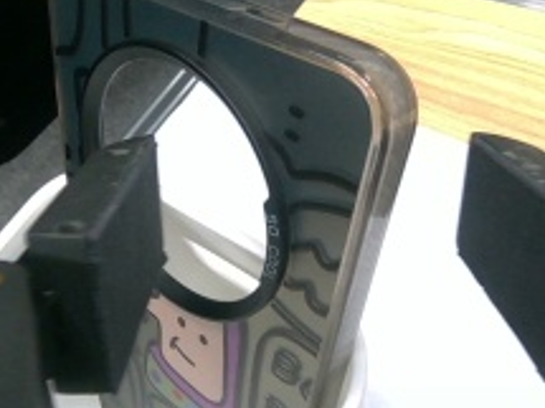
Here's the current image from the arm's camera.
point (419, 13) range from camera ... 30.2 cm
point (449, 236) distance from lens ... 21.6 cm
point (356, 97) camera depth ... 7.6 cm
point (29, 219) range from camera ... 13.9 cm
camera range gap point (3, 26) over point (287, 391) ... 83.0 cm
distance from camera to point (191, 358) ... 12.9 cm
